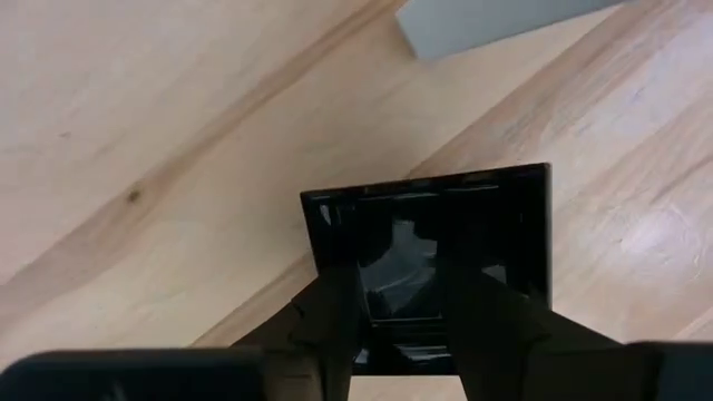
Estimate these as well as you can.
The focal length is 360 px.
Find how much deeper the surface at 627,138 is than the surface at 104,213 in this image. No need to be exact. The surface at 627,138 is farther by 3 cm.
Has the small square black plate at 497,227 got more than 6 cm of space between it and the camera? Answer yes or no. Yes.
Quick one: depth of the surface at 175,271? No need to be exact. The camera is 11 cm from the surface at 175,271.
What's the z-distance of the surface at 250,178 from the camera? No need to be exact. Approximately 10 cm.
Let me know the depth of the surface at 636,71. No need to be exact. Approximately 12 cm.
